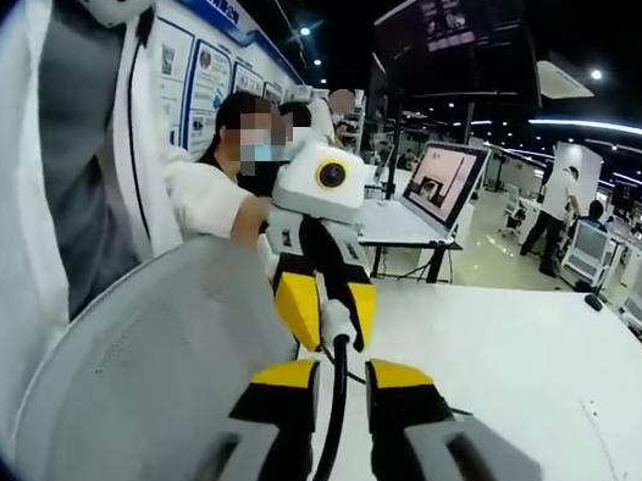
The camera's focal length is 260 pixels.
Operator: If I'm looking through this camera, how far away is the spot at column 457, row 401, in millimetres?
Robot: 311 mm.
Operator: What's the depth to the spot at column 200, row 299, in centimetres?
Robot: Close to 26.8 cm.
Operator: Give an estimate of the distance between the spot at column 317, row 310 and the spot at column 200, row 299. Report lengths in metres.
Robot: 0.185 m
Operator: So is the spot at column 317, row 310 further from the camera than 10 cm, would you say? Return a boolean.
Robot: True
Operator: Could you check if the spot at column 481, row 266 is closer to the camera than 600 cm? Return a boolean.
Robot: True
